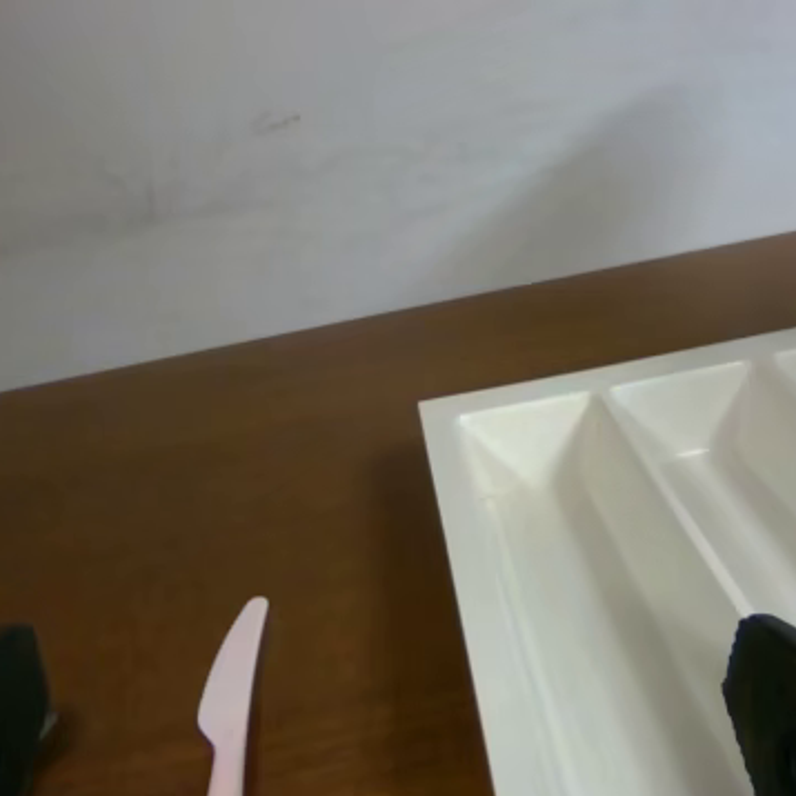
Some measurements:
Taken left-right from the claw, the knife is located 6.9 cm left.
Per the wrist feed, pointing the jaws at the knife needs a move down.
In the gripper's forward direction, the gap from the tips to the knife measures 14.0 cm.
